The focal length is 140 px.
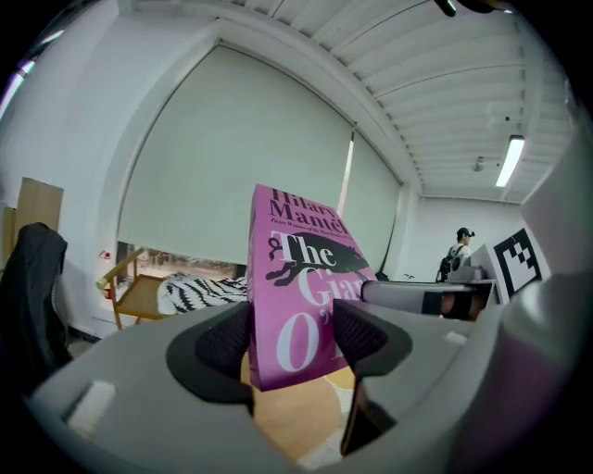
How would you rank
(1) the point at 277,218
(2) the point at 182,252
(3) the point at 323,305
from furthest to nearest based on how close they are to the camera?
(2) the point at 182,252
(1) the point at 277,218
(3) the point at 323,305

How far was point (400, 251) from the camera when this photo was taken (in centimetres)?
218.4

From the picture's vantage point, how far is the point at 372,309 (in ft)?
0.226

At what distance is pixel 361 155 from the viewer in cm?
152.8

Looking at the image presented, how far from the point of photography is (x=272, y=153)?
993 mm

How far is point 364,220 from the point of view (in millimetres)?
1715

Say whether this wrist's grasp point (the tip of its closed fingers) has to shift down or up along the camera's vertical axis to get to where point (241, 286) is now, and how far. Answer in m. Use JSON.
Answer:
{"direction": "down", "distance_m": 0.210}

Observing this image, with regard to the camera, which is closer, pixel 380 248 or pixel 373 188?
pixel 373 188

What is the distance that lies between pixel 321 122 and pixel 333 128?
158mm

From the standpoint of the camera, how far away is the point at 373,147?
1.655 m

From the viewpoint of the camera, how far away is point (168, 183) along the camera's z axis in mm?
676

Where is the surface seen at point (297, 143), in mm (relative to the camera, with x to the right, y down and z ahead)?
(52, -781, 1083)

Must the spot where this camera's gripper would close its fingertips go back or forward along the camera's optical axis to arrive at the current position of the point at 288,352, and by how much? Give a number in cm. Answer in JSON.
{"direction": "back", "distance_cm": 3.7}

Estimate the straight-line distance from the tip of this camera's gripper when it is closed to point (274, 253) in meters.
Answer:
0.043

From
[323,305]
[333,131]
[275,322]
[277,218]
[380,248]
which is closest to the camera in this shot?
[275,322]

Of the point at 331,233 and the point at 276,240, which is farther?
the point at 331,233

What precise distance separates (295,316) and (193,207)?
0.963m

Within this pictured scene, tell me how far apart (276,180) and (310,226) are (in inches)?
39.04

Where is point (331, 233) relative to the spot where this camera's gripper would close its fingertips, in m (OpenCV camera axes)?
(0.036, -0.053, 0.044)

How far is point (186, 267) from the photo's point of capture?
2.737 feet

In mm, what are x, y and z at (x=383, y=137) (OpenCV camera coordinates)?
(1248, -1314, 1487)

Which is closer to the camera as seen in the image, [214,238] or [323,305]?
[323,305]

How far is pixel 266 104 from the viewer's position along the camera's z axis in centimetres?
89.2

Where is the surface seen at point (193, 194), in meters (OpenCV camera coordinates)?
(-0.630, -0.246, 0.769)

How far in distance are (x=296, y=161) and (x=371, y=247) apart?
1.646 meters

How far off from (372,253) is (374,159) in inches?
55.63

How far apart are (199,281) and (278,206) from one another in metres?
0.640
